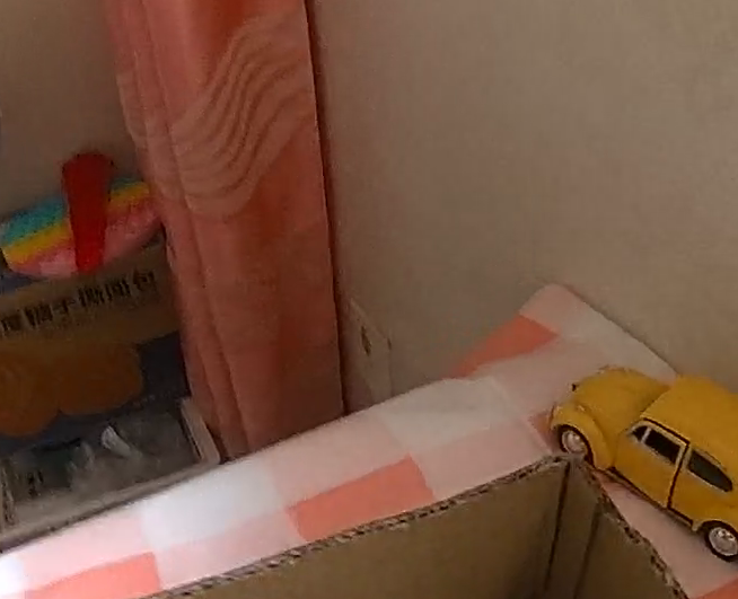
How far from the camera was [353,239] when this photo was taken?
760 mm

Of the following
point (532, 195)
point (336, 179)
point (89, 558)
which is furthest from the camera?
point (336, 179)

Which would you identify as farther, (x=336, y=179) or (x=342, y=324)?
(x=342, y=324)

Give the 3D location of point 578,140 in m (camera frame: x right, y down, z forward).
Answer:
(0.104, -0.082, 0.409)

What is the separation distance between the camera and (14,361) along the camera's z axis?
0.867 m

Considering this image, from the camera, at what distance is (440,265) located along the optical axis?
603 millimetres

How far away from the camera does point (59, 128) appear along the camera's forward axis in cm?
101.3

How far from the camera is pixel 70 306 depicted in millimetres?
864

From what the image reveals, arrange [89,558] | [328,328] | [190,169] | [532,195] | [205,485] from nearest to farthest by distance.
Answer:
[89,558] < [205,485] < [532,195] < [190,169] < [328,328]

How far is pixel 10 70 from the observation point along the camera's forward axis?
950 millimetres

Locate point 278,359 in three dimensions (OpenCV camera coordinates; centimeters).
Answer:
(-8.9, 5.8, 81.8)

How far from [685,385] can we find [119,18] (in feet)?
1.924

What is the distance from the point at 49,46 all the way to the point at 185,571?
0.846 meters

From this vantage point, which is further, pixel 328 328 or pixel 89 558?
pixel 328 328

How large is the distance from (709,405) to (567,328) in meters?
0.129

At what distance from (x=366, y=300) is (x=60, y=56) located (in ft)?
1.730

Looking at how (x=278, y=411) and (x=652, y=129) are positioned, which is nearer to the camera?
(x=652, y=129)

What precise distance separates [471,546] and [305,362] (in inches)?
23.76

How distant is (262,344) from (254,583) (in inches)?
23.00

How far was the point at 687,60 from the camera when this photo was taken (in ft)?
1.044

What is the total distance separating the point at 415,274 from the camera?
656 millimetres

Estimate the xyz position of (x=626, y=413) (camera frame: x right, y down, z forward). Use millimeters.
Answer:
(101, 43, 317)

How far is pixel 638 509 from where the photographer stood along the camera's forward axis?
0.312 m
